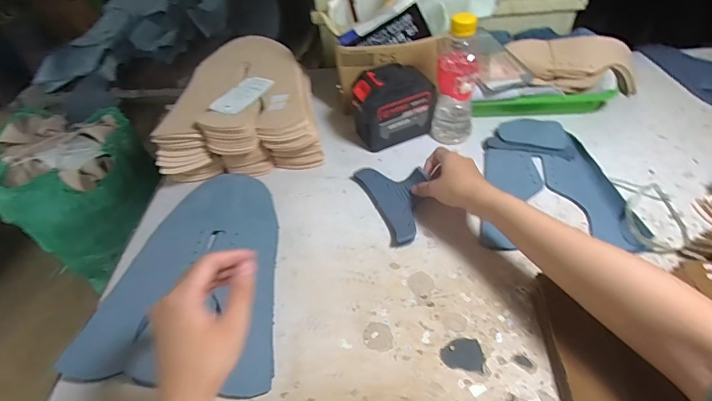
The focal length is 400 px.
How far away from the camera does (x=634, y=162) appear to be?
0.568 m

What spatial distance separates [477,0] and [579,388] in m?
0.530

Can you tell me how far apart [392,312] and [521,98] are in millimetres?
394

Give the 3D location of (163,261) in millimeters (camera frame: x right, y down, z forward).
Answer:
(-244, 77, 514)

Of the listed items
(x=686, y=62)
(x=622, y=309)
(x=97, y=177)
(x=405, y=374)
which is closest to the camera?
(x=622, y=309)

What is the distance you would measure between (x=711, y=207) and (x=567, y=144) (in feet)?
0.598

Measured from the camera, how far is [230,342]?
0.997ft

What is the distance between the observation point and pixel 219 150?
0.574m

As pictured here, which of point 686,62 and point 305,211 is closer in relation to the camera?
point 305,211

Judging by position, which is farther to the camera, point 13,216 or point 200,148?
point 13,216

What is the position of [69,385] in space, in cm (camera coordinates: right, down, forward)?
(-29.7, 19.3, 42.0)

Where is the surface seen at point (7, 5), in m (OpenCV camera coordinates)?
(-1.450, -0.810, 1.682)

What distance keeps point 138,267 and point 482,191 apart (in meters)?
0.429

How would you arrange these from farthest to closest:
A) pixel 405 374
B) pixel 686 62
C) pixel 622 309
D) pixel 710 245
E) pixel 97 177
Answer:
pixel 97 177
pixel 686 62
pixel 710 245
pixel 405 374
pixel 622 309

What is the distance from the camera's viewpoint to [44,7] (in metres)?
2.070

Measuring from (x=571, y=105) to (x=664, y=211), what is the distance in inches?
8.30

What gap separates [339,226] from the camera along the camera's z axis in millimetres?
539

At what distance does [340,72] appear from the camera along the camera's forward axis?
648 mm

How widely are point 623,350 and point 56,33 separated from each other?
276.4cm

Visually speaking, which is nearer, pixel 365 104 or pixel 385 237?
pixel 385 237

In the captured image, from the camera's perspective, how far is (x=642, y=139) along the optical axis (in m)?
0.598

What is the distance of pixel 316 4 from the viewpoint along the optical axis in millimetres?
716

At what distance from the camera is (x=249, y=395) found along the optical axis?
401mm
